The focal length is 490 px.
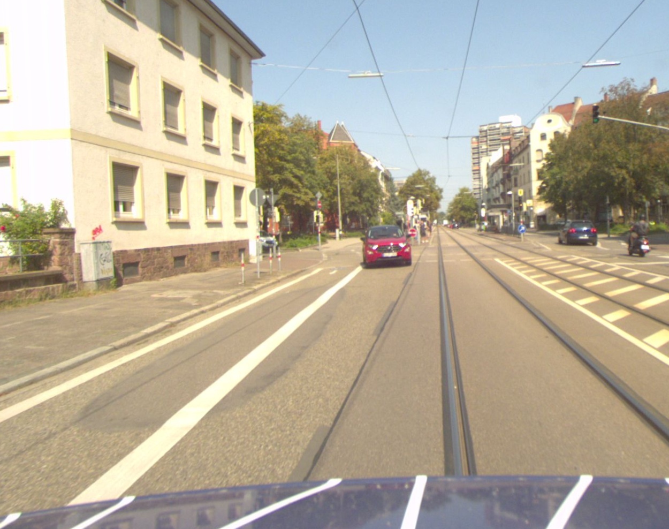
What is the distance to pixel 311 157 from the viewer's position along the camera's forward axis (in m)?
53.8

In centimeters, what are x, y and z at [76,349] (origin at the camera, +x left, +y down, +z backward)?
(373, 124, -827)

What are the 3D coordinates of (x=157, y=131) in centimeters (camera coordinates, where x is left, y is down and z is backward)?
(541, -429, -1662)

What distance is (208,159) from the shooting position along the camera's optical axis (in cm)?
2000

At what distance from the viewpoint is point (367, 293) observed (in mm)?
12153

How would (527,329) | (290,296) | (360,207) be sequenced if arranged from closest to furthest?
(527,329), (290,296), (360,207)

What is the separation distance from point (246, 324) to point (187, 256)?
32.2 feet

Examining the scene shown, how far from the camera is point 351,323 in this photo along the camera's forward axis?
8542 mm

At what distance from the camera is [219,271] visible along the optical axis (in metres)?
20.3

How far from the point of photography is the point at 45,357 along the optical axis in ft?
25.8

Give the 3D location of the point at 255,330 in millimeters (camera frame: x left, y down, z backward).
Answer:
(1195, 1072, -8582)

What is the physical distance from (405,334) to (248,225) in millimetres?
17249

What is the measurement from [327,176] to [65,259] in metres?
43.5

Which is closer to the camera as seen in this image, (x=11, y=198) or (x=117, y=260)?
(x=11, y=198)

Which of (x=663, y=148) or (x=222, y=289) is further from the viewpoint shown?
(x=663, y=148)

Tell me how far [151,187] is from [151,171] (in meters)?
0.50

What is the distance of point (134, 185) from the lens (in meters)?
15.7

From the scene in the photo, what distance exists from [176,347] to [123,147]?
353 inches

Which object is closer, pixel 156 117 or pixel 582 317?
pixel 582 317

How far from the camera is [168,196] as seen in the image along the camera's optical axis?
17.6 metres

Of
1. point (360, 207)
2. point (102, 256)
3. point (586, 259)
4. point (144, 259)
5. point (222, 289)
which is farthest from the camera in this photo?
point (360, 207)

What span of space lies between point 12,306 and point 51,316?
895 mm

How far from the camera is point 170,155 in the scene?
57.1 feet
